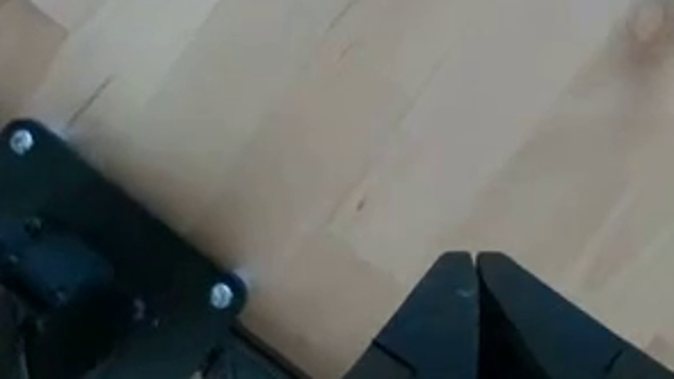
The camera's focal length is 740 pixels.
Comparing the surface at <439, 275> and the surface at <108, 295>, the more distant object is the surface at <108, 295>.
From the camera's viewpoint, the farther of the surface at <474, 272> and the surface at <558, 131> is the surface at <558, 131>.
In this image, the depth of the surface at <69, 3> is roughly 34 cm.
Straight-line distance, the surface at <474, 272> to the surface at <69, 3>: 29 cm.
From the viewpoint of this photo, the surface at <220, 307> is 31 cm away.
